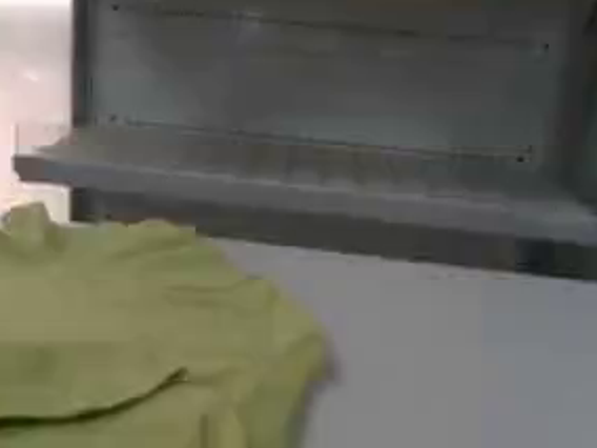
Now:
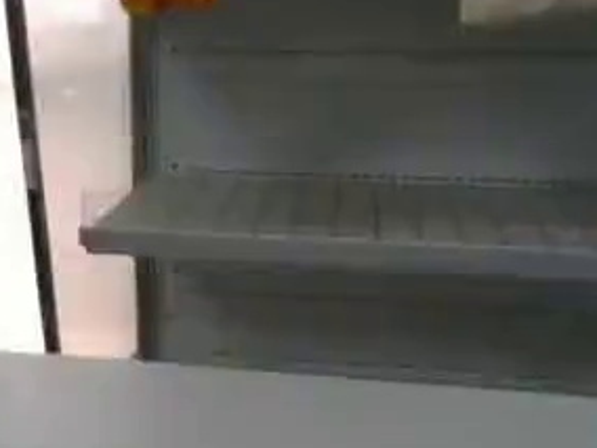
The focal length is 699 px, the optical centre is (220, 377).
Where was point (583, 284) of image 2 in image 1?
[475, 251]
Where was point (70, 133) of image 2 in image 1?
[15, 82]
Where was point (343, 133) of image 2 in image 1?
[268, 97]
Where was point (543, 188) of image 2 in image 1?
[443, 159]
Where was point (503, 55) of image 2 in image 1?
[413, 36]
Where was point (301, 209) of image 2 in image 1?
[221, 158]
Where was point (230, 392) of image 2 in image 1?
[108, 239]
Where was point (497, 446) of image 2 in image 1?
[307, 278]
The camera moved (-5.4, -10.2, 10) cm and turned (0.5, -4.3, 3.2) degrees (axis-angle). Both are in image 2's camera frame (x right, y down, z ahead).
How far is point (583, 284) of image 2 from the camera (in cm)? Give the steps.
In image 1: (475, 251)
Lens distortion: small
Corrected for the turn = (475, 251) rotated by (-0.5, 4.3, -3.2) degrees = (528, 238)
Parallax in x = 528 - 583 = -55 px
Pixels from centre = 528 - 220 = 308 px
Depth = (focal length · move right - pixels from centre · move ahead) / parallax = (699 · (-5.4) - 308 · 10) / (-55) = (-3774.6 - 3080) / (-55) = -6854.6 / (-55) = 124.6 cm
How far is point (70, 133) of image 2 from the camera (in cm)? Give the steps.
In image 1: (15, 82)
Lens distortion: small
Corrected for the turn = (15, 82) rotated by (-0.5, 4.3, -3.2) degrees = (56, 105)
Parallax in y = 105 - 133 = -28 px
Pixels from centre = 105 - 377 = -272 px
Depth = (focal length · move down - pixels from centre · move ahead) / parallax = (699 · (-10.2) - (-272) · 10) / (-28) = (-7129.8 - (-2720)) / (-28) = -4409.8 / (-28) = 157.5 cm
